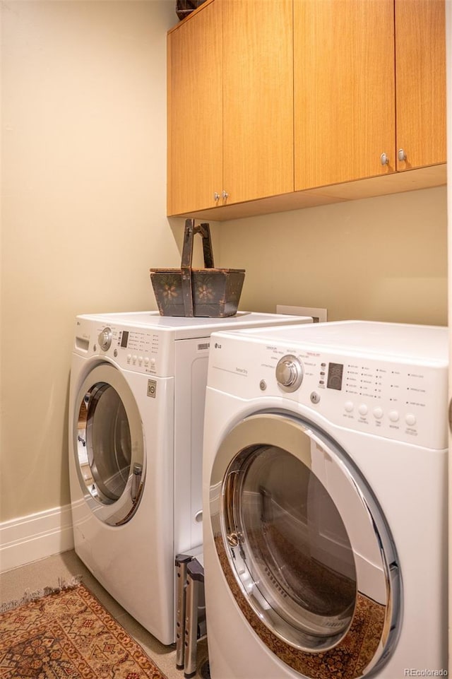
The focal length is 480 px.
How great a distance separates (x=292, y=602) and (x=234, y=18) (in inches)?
82.5

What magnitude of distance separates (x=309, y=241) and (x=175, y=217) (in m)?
0.75

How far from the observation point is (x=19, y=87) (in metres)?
1.95

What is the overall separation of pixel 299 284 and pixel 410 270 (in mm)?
552

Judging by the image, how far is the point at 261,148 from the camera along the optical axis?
185cm

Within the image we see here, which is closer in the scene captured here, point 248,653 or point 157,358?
point 248,653

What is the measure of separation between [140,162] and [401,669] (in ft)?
7.16

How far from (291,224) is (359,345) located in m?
1.21

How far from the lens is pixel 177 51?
2299 mm

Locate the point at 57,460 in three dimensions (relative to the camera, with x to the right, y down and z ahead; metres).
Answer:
(-0.75, 0.54, 2.14)

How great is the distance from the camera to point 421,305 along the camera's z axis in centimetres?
170

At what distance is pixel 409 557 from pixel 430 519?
0.09 metres

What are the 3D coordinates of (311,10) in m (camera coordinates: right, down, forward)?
(0.29, -1.11, 1.62)

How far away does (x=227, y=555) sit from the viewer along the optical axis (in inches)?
48.7

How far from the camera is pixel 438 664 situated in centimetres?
84

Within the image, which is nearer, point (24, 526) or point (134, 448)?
point (134, 448)

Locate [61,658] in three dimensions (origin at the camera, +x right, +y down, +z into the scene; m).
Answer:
(-0.52, 1.00, 1.51)

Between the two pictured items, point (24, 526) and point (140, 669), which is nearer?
point (140, 669)

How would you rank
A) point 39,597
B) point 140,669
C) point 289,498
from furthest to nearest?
1. point 39,597
2. point 140,669
3. point 289,498

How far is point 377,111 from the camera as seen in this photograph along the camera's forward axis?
4.72 ft

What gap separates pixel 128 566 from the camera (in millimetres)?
1625

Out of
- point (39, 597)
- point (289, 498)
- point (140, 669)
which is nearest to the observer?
point (289, 498)

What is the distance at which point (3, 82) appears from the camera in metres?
1.91
